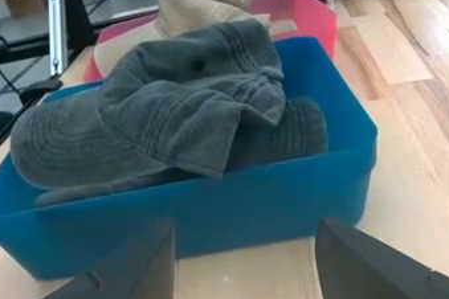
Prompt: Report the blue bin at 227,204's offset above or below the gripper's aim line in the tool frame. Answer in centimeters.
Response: down by 5.5 centimeters

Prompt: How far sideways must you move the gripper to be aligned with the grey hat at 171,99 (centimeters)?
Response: left by 3.3 centimeters

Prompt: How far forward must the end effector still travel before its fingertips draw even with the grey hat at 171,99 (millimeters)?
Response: 155 millimeters

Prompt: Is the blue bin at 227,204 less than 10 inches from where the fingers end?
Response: yes

